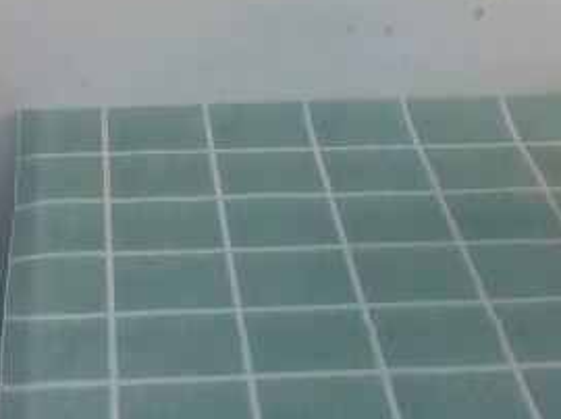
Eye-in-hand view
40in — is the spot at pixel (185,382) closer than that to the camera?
Yes.
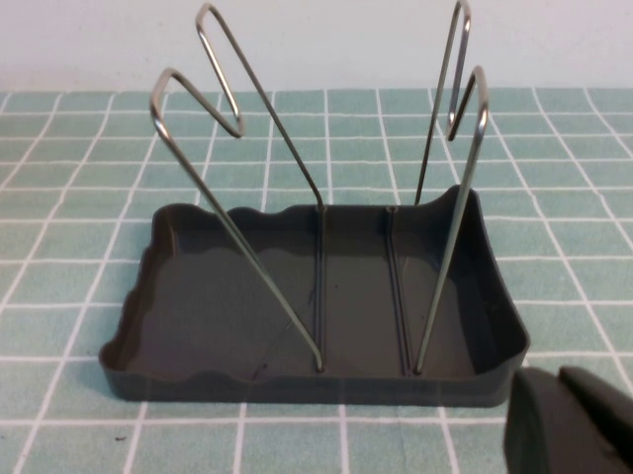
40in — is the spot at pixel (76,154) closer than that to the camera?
Yes.
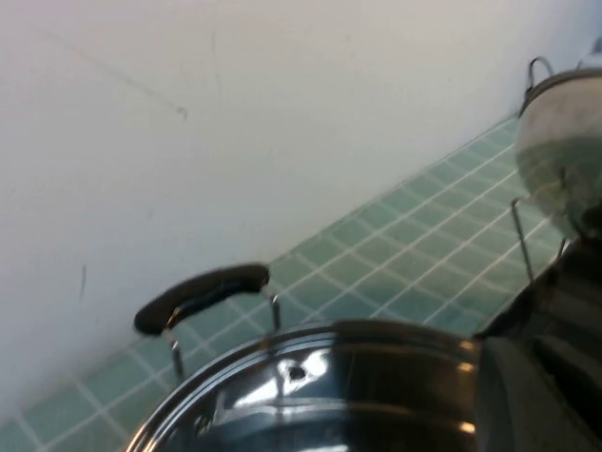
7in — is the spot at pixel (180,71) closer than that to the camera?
No.
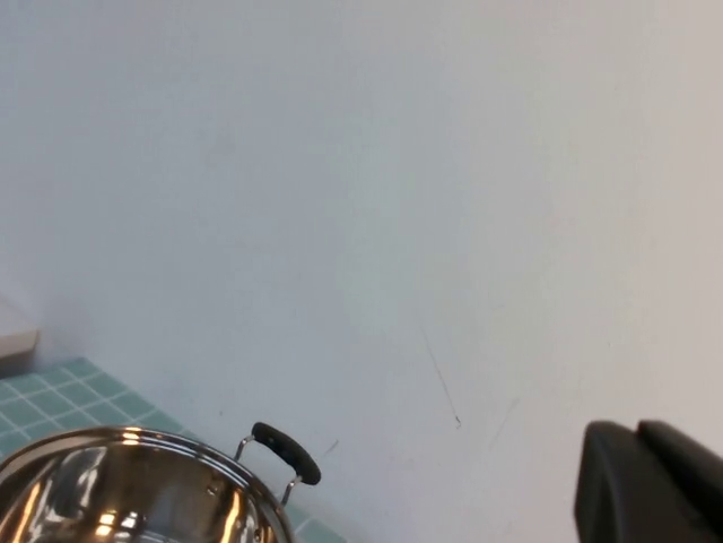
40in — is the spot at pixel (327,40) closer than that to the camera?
Yes.
